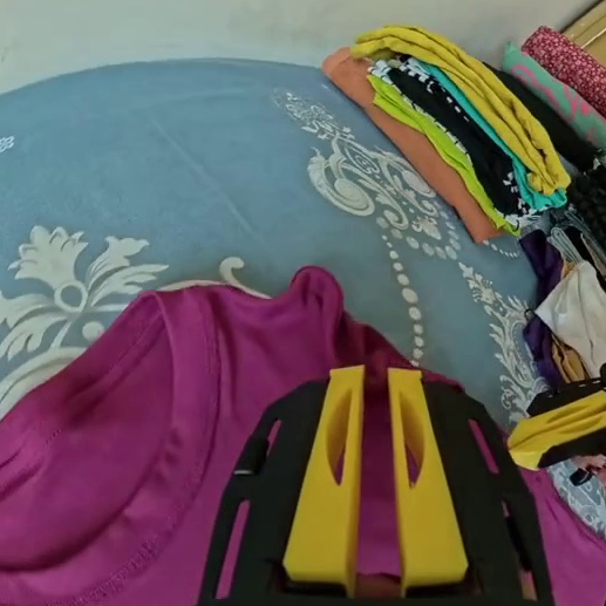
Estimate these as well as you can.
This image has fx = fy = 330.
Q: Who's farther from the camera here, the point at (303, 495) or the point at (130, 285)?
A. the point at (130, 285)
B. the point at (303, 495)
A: A. the point at (130, 285)
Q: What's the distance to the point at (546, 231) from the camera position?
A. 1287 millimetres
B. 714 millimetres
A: B. 714 millimetres
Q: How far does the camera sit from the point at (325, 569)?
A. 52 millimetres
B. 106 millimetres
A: A. 52 millimetres
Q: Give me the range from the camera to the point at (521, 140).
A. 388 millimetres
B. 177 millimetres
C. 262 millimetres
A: A. 388 millimetres
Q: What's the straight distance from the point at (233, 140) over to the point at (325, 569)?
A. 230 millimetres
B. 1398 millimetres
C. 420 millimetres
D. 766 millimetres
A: C. 420 millimetres
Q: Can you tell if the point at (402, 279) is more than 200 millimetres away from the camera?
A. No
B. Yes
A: B. Yes
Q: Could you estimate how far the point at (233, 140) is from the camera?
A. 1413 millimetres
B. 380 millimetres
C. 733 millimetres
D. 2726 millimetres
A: B. 380 millimetres
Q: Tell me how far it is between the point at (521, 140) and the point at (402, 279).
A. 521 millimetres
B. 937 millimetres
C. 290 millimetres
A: C. 290 millimetres
